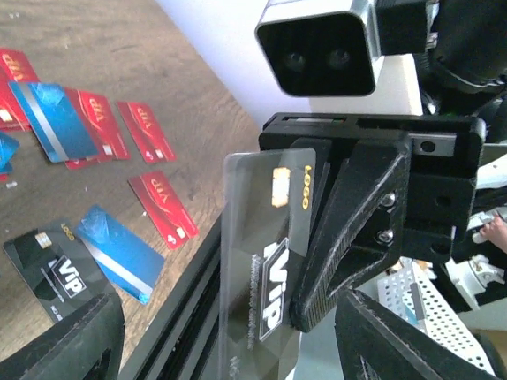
In a mirrored copy of this image, which would be further right, the red VIP card at (158, 198) or the black VIP card at (52, 260)? Answer: the black VIP card
To move the blue card at (129, 262) away from the middle of the image, do I slide it right or left? Answer: left
If this photo were flipped upside down, would the blue card at (129, 262) appear below the red VIP card at (158, 198)? Answer: no
When rendering a z-buffer whose values increase with distance from the camera, which has the larger value, the red VIP card at (158, 198) or the black VIP card at (52, 260)? Answer: the red VIP card
If the photo is revealed on screen with a downward wipe, which of the red VIP card at (158, 198) or the blue card at (129, 262) shows up first? Answer: the red VIP card
If the left half of the photo were blacked out, could you still see the black VIP card at (52, 260)? Answer: no
